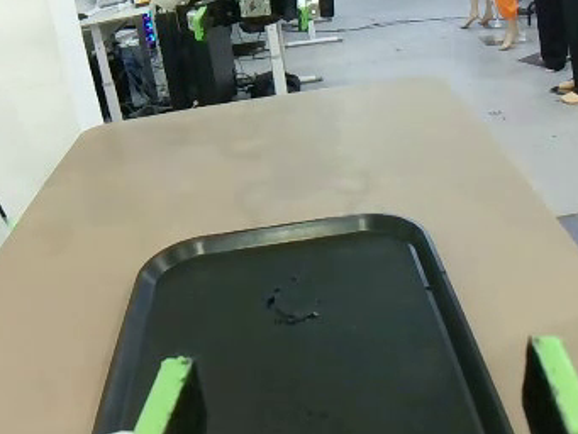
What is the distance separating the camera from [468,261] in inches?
19.71

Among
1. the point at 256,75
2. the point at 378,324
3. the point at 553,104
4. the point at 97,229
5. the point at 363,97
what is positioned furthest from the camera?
the point at 256,75

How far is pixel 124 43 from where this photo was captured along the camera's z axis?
3.60 m

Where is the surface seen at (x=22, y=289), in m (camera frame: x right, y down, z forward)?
(-0.265, 0.075, 0.576)

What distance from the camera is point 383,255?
0.53m

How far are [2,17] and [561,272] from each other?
70.05 inches

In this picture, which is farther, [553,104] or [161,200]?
[553,104]

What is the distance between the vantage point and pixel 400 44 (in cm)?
467.0

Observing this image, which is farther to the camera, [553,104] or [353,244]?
[553,104]

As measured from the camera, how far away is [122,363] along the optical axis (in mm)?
445

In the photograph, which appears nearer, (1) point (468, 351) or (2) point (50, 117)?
(1) point (468, 351)

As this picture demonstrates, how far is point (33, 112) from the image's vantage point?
1.87m

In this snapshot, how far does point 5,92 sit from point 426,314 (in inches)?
69.49

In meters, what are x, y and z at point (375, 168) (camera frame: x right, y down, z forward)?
(0.096, -0.053, 0.684)

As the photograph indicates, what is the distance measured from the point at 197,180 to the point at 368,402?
41.5 cm

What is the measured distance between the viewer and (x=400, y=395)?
385mm

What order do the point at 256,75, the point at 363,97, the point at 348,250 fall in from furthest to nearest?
the point at 256,75 > the point at 363,97 > the point at 348,250

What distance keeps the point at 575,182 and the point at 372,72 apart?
2.03m

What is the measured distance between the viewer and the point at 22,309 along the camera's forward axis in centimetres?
54.3

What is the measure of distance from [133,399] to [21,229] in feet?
1.20

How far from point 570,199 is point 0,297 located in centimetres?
229.7

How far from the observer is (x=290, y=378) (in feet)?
1.37

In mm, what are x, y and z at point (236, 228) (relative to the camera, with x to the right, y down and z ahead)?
(-53, 11, 617)
